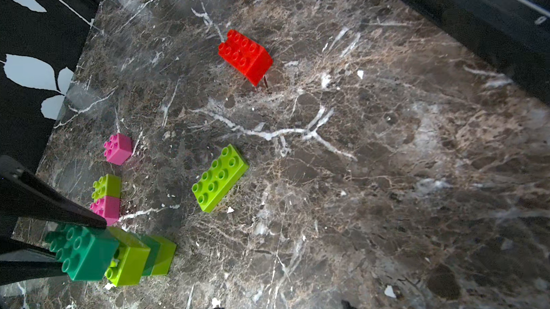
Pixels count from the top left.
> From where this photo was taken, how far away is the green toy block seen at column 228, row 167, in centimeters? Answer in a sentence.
The green toy block seen at column 228, row 167 has a depth from the camera of 23.0 centimeters.
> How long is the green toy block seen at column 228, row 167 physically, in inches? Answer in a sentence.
The object referred to as the green toy block seen at column 228, row 167 is roughly 2.5 inches long.
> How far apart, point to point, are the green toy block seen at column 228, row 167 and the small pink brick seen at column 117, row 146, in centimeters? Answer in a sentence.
The actual distance between the green toy block seen at column 228, row 167 and the small pink brick seen at column 117, row 146 is close to 21.9 centimeters.
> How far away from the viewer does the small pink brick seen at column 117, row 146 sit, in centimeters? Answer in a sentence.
The depth of the small pink brick seen at column 117, row 146 is 33.6 centimeters.
